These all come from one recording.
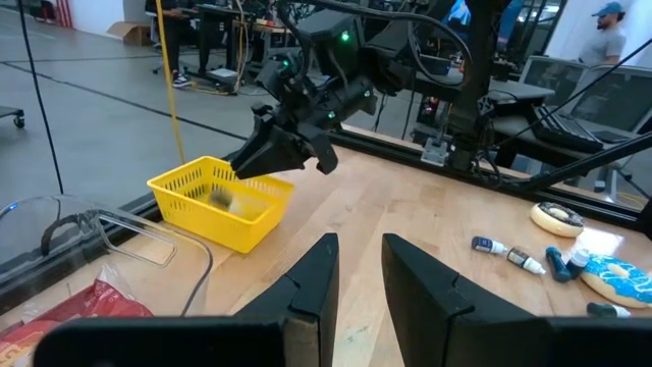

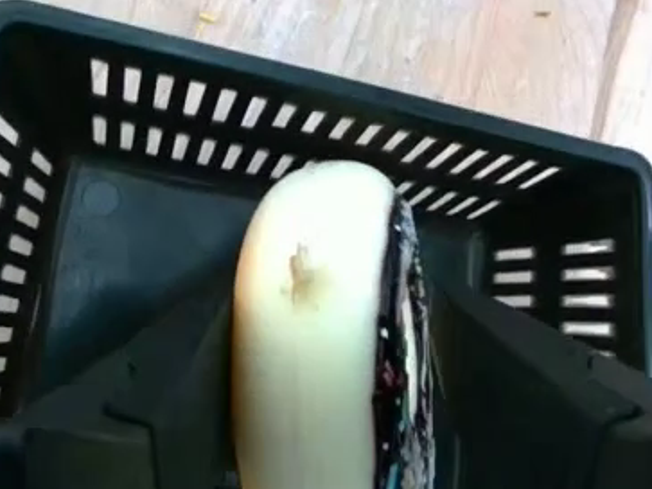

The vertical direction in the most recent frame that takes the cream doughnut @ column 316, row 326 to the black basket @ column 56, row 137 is up.
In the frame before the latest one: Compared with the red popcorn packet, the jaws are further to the right in the image.
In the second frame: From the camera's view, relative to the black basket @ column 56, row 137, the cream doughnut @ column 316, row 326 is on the right.
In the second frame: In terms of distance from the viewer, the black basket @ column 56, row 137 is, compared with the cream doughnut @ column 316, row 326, farther.
